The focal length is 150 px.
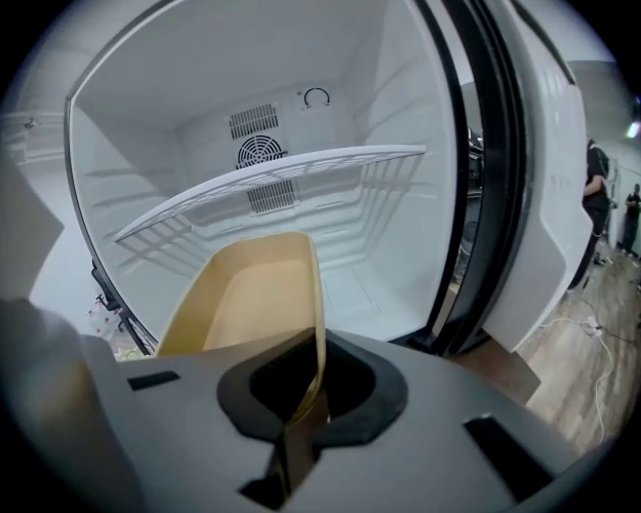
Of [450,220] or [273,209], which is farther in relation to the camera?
[273,209]

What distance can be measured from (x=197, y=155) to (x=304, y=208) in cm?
24.5

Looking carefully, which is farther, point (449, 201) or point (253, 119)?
point (253, 119)

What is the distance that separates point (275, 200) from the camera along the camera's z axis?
0.951 ft

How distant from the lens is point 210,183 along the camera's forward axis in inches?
3.96

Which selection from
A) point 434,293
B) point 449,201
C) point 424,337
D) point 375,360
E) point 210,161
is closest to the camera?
point 375,360

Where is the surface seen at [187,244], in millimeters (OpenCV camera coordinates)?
(-257, -22, 244)

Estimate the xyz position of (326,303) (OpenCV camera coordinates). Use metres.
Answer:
(0.011, 0.082, 0.264)

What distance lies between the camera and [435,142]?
0.322ft

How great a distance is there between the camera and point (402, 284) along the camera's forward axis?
0.727ft

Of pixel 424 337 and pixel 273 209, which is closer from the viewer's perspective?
pixel 424 337

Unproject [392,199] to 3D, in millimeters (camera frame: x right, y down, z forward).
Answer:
(98, -78, 194)

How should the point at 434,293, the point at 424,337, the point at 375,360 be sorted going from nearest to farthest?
1. the point at 375,360
2. the point at 434,293
3. the point at 424,337

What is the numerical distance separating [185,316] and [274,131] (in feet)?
1.011

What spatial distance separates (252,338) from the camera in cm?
13.0

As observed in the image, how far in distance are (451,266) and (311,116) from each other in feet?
1.056

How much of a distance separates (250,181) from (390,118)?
0.175m

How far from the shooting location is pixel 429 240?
0.481ft

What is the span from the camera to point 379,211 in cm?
23.8

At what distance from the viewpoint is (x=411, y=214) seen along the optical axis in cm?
16.4

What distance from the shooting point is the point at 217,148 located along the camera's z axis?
22.4cm

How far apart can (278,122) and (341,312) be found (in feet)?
1.149

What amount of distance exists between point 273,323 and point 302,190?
0.245 metres
